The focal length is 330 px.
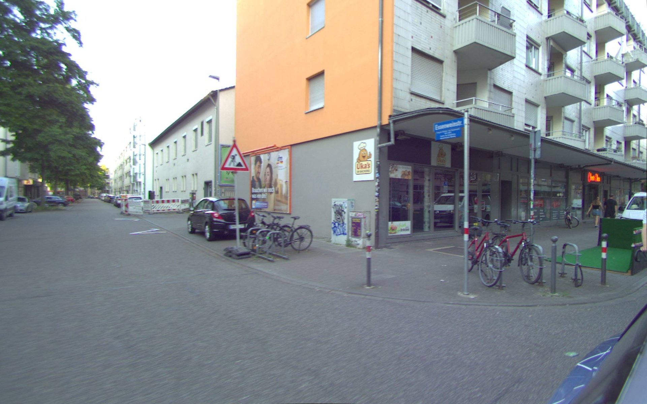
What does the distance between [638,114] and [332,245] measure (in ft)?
104

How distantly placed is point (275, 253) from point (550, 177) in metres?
16.5

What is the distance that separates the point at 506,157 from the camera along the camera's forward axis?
1458cm

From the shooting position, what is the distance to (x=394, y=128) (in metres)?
10.1

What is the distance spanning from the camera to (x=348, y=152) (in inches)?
428

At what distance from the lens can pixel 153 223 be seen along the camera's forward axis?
58.1 feet

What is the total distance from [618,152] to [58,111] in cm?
3375

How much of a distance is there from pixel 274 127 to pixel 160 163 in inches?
1302

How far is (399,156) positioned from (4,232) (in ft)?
49.7

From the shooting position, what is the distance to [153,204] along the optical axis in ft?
94.6

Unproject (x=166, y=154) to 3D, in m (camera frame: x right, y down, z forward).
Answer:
(-18.06, -4.95, 39.55)

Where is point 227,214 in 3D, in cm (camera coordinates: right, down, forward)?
(-308, 54, 1121)

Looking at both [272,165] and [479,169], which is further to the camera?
[272,165]

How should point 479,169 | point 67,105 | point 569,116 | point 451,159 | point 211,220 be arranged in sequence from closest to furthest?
point 211,220, point 451,159, point 479,169, point 67,105, point 569,116

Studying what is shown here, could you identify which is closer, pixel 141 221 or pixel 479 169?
pixel 479 169

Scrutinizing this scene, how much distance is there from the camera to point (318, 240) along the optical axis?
1102 centimetres

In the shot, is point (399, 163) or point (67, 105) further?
point (67, 105)

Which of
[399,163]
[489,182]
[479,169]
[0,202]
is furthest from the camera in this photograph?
[0,202]

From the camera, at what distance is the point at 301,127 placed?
12940 mm

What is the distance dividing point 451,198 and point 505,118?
507 centimetres

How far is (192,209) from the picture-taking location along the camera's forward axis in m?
13.2

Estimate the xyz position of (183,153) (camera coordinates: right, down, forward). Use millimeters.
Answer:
(-13302, -4247, 32703)

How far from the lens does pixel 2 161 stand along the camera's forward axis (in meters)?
40.1
